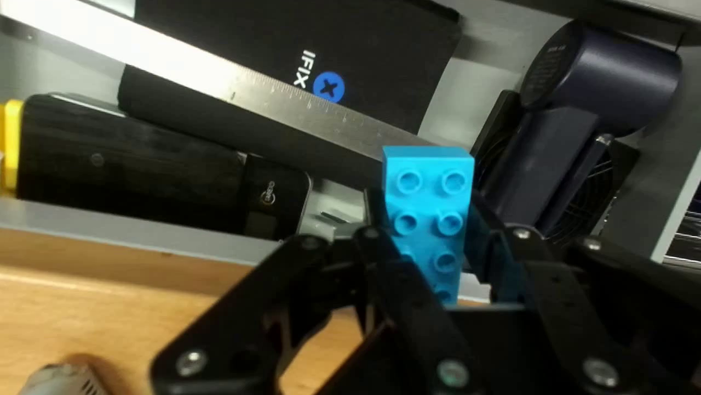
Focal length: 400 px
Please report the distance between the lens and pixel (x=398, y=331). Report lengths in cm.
around 7.8 cm
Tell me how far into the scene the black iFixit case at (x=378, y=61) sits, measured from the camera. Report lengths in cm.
around 28.0 cm
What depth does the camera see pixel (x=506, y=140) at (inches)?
around 11.2 in
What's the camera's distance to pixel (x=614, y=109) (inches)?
around 9.2 in
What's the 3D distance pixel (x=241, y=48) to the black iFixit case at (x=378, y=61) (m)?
around 0.094 m
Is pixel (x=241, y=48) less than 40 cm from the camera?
yes
